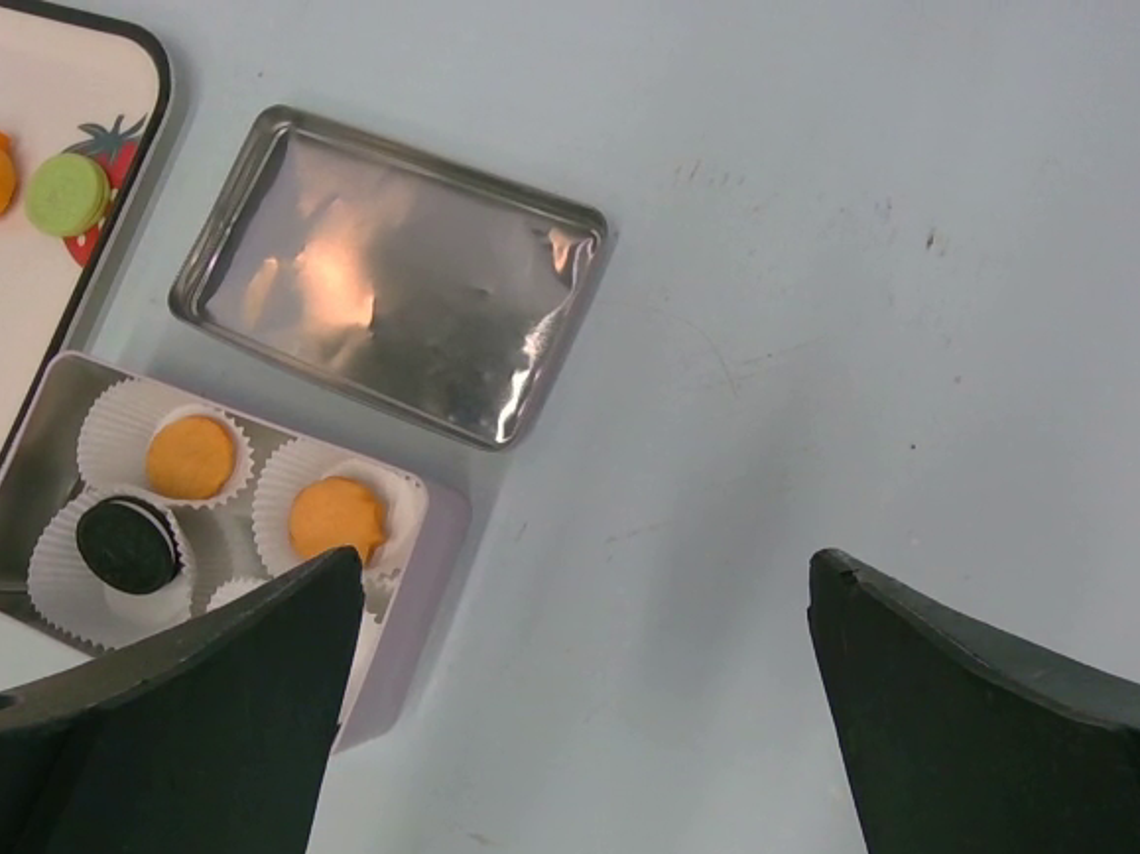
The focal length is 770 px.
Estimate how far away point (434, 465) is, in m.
0.34
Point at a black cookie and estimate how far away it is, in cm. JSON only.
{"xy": [126, 542], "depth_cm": 33.6}
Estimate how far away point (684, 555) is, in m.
0.32
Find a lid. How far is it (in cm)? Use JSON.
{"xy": [414, 280], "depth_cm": 36.0}
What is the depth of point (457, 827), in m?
0.32
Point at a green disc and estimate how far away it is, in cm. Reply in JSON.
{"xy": [69, 187], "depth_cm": 39.1}
